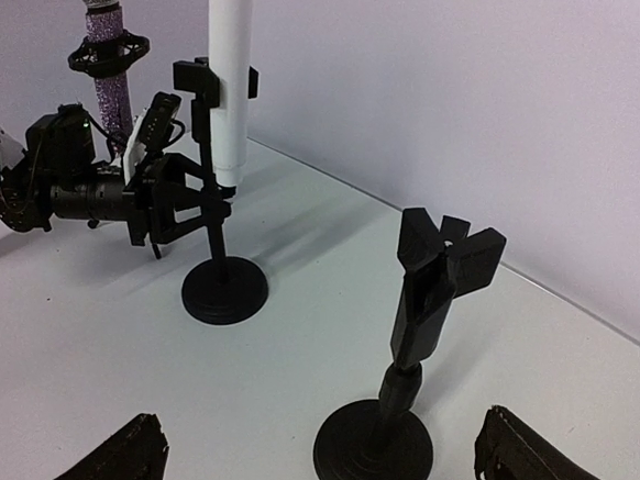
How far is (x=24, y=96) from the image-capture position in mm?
566

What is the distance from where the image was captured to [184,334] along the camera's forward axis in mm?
410

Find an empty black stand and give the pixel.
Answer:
[419,312]

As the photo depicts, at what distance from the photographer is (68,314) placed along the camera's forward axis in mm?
417

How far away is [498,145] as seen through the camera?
0.49m

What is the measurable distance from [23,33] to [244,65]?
2.054ft

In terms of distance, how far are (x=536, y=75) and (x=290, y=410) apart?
494mm

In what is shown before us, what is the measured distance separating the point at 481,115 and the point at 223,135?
1.222 feet

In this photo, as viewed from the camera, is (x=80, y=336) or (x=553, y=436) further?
(x=80, y=336)

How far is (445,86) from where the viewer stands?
50.5 centimetres

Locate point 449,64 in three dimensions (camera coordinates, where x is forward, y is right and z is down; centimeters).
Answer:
(48.5, 18.6, -25.5)

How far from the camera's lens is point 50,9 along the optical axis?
0.52 meters

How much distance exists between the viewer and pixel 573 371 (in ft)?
1.22

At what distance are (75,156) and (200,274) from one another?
8.61 inches

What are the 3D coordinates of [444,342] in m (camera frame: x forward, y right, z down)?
(0.416, 0.146, 0.119)

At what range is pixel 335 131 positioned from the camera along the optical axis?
2.305 feet

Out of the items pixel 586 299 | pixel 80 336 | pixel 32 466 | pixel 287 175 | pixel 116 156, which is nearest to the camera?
pixel 32 466

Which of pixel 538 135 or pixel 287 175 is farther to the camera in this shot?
pixel 287 175
